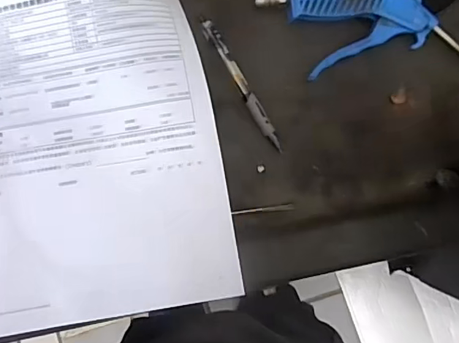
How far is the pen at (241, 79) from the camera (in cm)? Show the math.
Edge pixels: (203, 19), (280, 152)
Physical size parallel to the image plane ≈ 13.7 cm
Size in the image = sqrt((280 - 203)^2 + (152 - 19)^2) = 154 px
Focal length ≈ 480 px
Distance from the camera = focal length * physical size / size in the image = 480 * 13.7 / 154 = 42.7 cm
